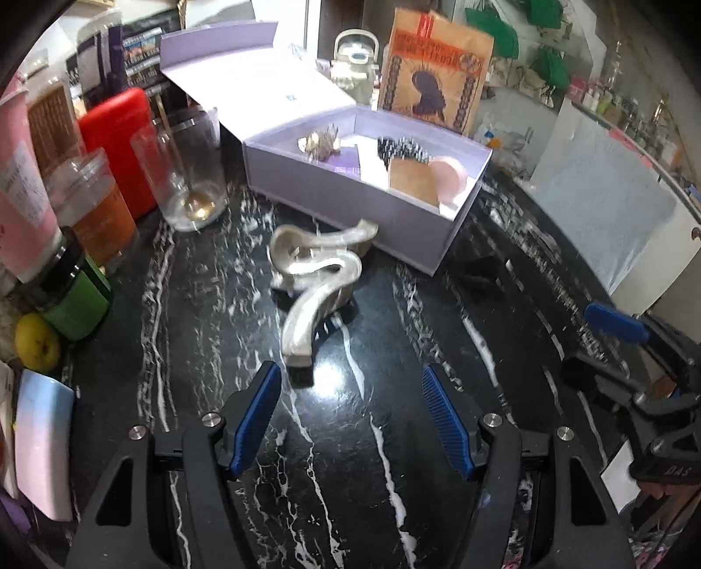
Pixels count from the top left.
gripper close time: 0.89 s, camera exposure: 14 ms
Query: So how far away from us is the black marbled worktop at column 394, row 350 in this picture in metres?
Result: 0.177
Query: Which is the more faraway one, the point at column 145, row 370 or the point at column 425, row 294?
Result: point at column 425, row 294
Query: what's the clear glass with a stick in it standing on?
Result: the black marbled table
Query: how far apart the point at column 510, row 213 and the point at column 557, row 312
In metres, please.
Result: 0.158
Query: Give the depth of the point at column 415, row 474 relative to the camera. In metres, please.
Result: 0.129
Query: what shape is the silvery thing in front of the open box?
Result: it's a wavy, curving shape, a bit like a squiggle.
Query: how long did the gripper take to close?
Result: the gripper took 0.89 s to close.
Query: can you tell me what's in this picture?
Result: a robot gripper with blue pads reaches over a black marbled table that holds an open lavender box, a curvy silvery object, and a bunch of jars and containers.
